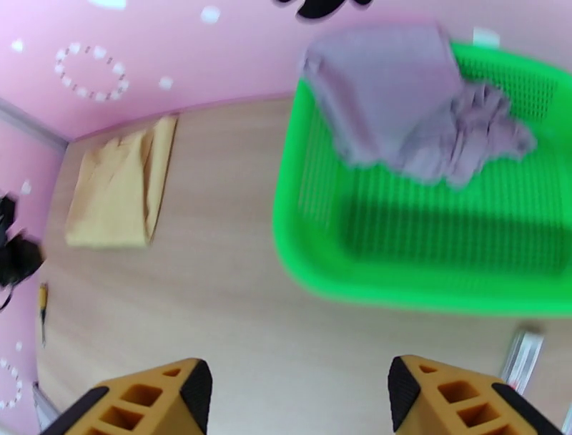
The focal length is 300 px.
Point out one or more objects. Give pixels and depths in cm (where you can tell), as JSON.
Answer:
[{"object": "small wooden-handled screwdriver", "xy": [43, 300]}, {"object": "pale grey-lilac garment", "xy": [408, 121], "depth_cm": 27.0}, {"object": "tan-beige cloth", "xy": [118, 189], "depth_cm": 42.4}, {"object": "green basket", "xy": [300, 265], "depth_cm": 23.7}]

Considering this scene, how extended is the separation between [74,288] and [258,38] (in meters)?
0.554

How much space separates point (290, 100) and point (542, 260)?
386 mm

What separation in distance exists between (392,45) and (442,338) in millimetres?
298

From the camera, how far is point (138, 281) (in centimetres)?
40.7

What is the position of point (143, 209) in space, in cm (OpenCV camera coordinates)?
(-23.2, -2.4, 41.1)

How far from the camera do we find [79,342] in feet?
1.416

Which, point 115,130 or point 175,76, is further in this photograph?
point 115,130

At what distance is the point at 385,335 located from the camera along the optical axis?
290 mm

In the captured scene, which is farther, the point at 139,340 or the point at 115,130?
the point at 115,130

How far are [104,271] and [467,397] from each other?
54.0 cm

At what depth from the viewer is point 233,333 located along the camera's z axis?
1.121 feet

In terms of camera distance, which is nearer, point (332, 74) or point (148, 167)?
point (332, 74)

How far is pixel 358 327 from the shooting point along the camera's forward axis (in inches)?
11.85

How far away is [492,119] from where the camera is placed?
0.859ft

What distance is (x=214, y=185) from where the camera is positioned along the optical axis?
40.0 centimetres

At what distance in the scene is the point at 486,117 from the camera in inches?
10.20

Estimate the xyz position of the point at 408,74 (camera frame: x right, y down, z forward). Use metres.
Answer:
(0.107, -0.145, 0.247)
